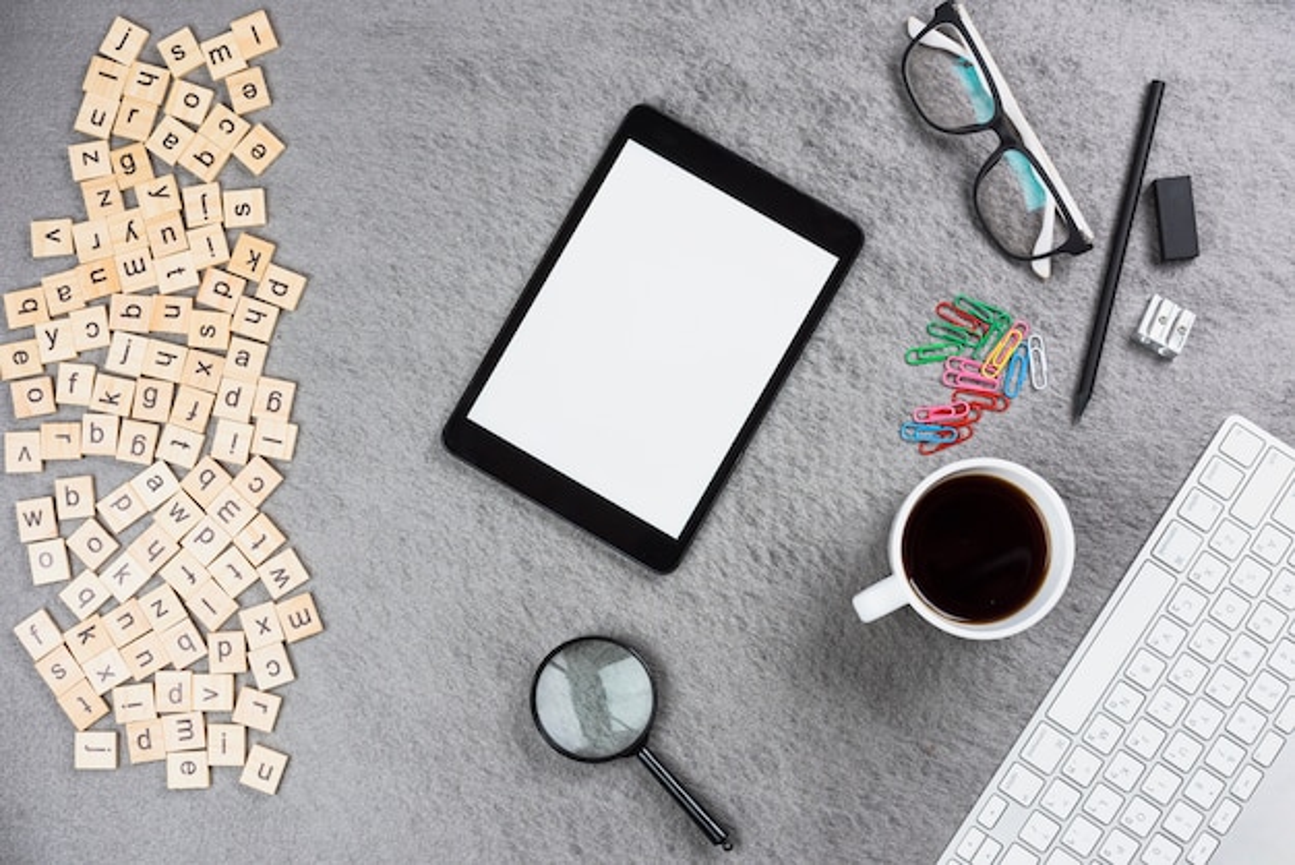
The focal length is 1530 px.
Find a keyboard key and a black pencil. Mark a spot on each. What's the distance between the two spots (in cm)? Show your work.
Keyboard key: pixel (1109, 646), depth ≈ 77.0 cm
Black pencil: pixel (1120, 247), depth ≈ 78.5 cm
Offset across the image ≈ 20.3 cm
Depth offset = 78.5 − 77.0 = 1.5 cm
Straight-line distance = √(offset across the image² + depth offset²) = √(20.3² + 1.5²) = 20.4 cm
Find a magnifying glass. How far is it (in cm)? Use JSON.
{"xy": [605, 712], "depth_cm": 78.0}
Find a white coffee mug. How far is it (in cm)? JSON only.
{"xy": [948, 621], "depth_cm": 72.1}
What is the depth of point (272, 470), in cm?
80.0
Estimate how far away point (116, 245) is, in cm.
81.5
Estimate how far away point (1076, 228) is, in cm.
78.1
